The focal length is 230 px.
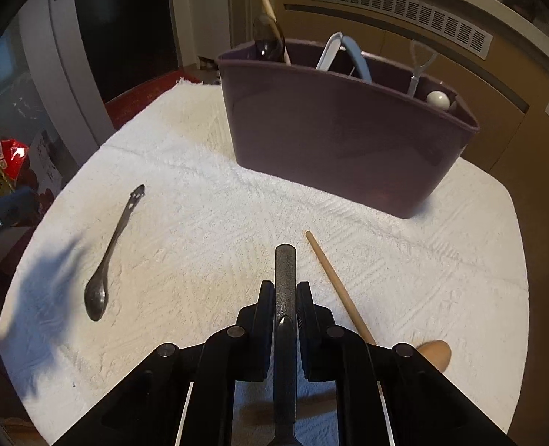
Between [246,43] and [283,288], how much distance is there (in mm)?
203

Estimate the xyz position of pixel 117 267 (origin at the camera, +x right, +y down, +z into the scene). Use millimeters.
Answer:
(-132, 36, 156)

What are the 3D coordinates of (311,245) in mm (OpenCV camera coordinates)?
(27, 16, 167)

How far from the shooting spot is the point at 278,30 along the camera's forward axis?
0.15 metres

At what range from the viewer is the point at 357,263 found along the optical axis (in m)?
0.16

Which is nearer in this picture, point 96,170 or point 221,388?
point 221,388

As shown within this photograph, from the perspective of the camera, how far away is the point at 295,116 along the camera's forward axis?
0.15 meters

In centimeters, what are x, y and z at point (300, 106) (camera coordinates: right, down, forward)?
(1.7, -7.7, 13.7)

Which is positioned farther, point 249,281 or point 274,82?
point 249,281

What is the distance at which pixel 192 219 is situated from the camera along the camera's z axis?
0.18 meters

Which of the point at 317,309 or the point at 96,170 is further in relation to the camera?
the point at 96,170

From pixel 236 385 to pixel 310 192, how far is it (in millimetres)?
161

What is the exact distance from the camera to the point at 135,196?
19.6 cm

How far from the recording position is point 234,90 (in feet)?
0.47

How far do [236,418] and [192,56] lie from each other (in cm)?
245.1

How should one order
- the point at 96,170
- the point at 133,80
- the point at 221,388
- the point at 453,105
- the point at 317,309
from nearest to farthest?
the point at 221,388
the point at 317,309
the point at 453,105
the point at 96,170
the point at 133,80

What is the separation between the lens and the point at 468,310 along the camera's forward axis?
13.0cm

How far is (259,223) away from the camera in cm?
17.8

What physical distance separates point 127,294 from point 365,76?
0.845 ft

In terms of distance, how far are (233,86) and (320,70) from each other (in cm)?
6.6

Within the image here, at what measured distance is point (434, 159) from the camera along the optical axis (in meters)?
0.12

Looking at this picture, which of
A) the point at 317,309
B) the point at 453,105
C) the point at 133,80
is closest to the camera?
the point at 317,309

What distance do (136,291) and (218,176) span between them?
0.406 feet
